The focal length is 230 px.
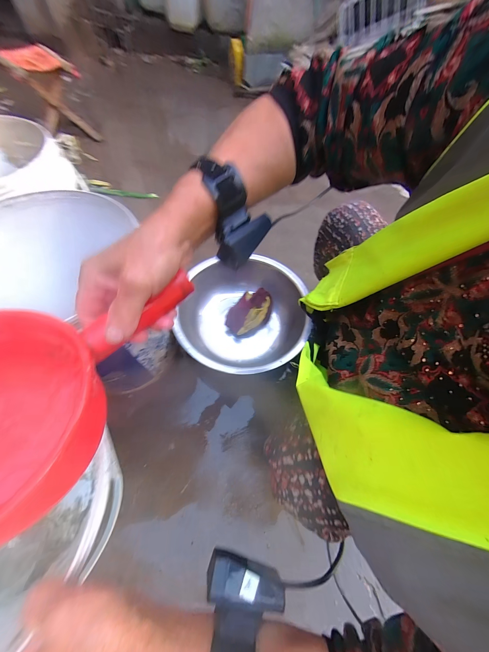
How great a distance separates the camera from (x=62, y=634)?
0.554ft

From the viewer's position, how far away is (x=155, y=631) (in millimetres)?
184

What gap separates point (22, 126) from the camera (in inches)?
21.77

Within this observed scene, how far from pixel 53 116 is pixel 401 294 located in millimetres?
1844

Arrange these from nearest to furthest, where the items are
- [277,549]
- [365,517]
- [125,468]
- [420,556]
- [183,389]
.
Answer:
1. [420,556]
2. [365,517]
3. [277,549]
4. [125,468]
5. [183,389]

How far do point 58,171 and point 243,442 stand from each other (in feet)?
2.790

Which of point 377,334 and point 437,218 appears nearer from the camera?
point 437,218

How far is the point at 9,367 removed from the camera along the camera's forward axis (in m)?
0.181

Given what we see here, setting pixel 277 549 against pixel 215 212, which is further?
pixel 277 549

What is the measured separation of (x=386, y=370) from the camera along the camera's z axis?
215 millimetres

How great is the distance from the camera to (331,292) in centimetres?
26.6

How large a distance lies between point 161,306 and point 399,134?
23.8 centimetres

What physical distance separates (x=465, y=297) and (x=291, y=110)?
0.709 feet

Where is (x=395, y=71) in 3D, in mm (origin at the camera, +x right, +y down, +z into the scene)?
(111, -187, 169)

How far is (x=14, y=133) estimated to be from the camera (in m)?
0.563

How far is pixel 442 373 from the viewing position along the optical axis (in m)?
0.166

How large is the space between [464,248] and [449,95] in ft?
0.314

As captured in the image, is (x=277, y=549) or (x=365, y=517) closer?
(x=365, y=517)

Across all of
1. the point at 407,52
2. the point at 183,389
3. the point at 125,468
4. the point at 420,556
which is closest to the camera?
the point at 420,556

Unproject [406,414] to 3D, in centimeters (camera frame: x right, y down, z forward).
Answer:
(9.6, 5.3, 13.7)

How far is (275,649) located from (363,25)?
2.645 metres

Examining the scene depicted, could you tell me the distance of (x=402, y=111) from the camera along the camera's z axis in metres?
0.163

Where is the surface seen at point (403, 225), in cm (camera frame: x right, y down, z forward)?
(12.6, -8.0, 18.3)
